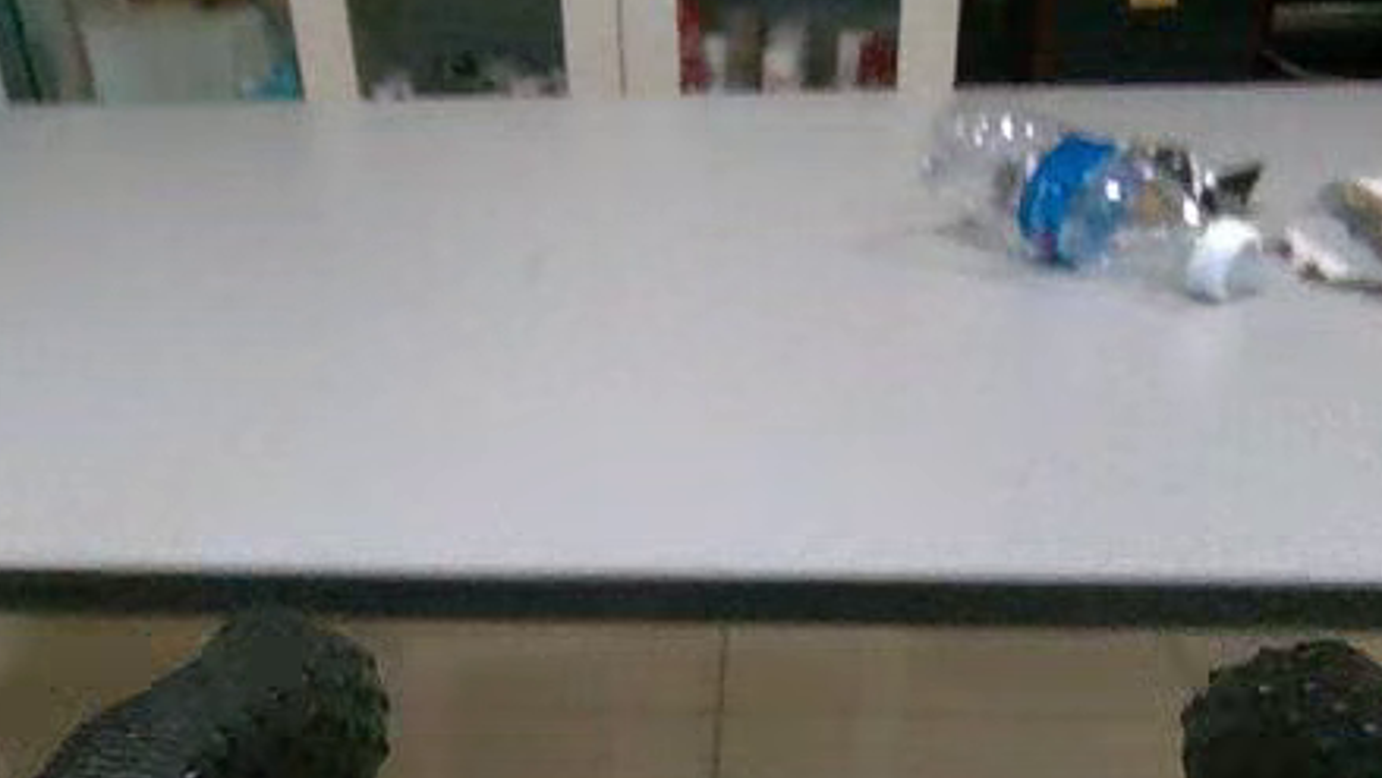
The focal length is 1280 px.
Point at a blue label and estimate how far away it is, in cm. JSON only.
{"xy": [1065, 168], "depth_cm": 49.5}
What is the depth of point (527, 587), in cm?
31.6
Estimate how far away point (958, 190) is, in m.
0.543
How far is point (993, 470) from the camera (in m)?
0.356
